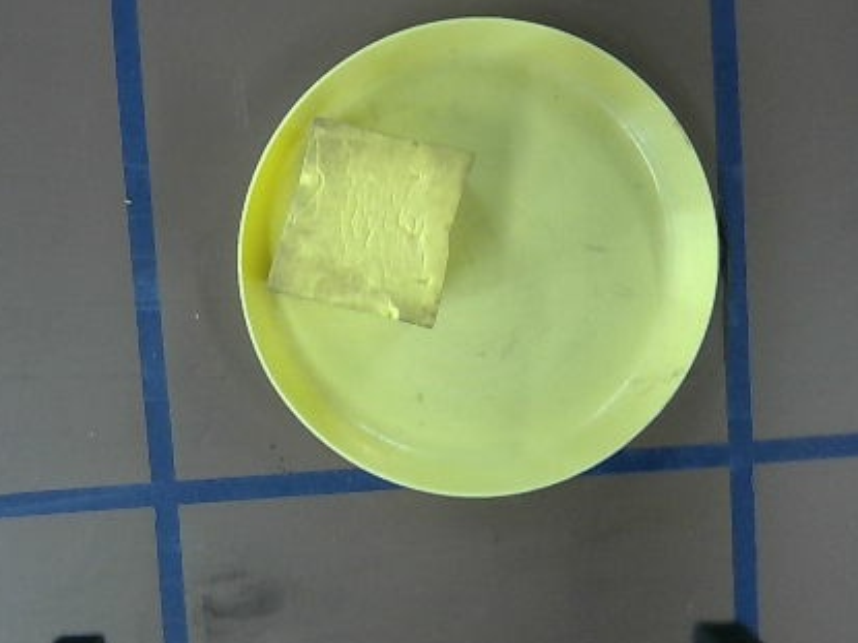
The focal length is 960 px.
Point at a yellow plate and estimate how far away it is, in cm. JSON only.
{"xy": [561, 344], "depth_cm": 38.4}
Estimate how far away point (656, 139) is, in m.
0.37
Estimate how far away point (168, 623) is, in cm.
39.4
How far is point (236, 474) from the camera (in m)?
0.39
